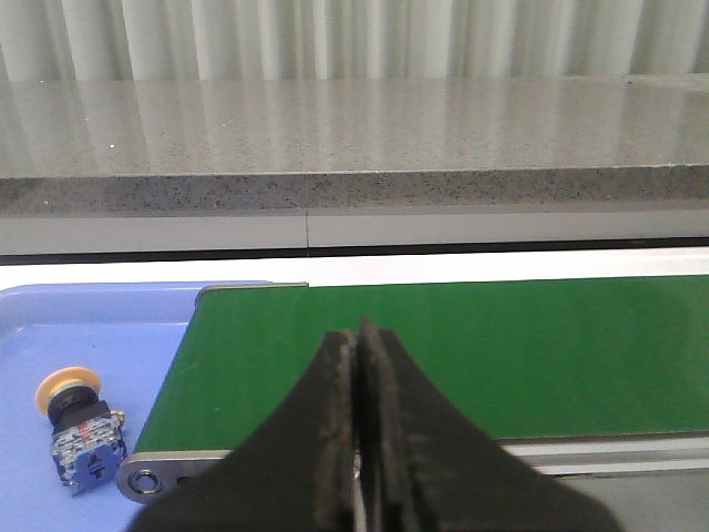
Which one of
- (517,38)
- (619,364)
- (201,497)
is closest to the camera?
(201,497)

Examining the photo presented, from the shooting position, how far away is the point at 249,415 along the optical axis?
0.28 m

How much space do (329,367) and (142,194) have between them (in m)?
0.51

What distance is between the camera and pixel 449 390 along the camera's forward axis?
291 millimetres

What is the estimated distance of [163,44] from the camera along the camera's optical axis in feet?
3.36

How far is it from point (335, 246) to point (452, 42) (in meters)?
0.60

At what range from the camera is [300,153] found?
0.61 meters

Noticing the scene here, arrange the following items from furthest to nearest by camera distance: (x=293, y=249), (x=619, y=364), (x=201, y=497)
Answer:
(x=293, y=249) > (x=619, y=364) > (x=201, y=497)

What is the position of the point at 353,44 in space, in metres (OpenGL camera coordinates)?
(-0.003, 0.374, -1.038)

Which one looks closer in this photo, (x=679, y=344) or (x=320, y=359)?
(x=320, y=359)

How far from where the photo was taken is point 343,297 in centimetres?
37.9

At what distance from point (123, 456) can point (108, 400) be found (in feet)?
0.22

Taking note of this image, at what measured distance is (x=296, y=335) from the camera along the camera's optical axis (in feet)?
1.12

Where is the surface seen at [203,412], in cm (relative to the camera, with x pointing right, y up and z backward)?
(-7.8, -8.8, -28.1)

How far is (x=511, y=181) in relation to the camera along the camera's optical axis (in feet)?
1.82

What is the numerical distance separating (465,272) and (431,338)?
0.763 feet

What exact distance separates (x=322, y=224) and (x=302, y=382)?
19.68 inches

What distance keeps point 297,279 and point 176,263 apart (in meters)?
0.14

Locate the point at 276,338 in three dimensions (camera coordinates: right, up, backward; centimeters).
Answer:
(-4.9, -6.0, -33.7)

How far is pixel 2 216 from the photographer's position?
1.845ft

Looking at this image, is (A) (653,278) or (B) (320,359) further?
(A) (653,278)

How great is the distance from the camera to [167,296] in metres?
0.47

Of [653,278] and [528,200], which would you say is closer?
[653,278]
